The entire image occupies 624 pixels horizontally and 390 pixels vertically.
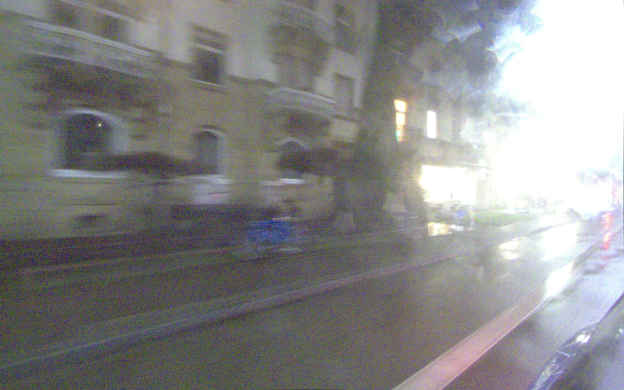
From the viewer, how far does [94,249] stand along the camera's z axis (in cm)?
607

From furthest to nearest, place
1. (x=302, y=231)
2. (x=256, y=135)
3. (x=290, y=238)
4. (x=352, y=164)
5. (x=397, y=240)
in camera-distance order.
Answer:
(x=256, y=135) → (x=352, y=164) → (x=397, y=240) → (x=302, y=231) → (x=290, y=238)

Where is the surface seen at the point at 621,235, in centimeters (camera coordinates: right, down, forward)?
(1207, 162, 1241)

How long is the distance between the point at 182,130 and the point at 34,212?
4920 mm

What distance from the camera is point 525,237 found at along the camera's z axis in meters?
11.7

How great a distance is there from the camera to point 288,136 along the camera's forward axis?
574 inches

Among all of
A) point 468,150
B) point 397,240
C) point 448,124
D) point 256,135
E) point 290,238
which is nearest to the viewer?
point 290,238

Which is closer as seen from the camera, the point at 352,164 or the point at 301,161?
the point at 301,161

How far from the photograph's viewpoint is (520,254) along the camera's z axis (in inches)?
324

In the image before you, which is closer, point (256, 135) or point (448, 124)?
point (256, 135)

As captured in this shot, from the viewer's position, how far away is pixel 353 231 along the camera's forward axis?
905 cm

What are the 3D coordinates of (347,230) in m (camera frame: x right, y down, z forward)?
(1.07, 1.02, 8.75)

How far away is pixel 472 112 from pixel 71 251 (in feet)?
92.6

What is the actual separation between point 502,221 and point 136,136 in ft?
53.0

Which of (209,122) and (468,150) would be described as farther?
(468,150)

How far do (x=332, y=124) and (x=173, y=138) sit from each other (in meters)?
7.72

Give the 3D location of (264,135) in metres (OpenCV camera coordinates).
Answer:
(-1.81, -2.25, 13.55)

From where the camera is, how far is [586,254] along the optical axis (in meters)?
8.21

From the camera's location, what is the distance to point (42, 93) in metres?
8.53

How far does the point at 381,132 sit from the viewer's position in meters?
10.3

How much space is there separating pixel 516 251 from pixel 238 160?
9.99m

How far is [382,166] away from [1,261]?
9.11 meters

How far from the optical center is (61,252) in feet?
19.0
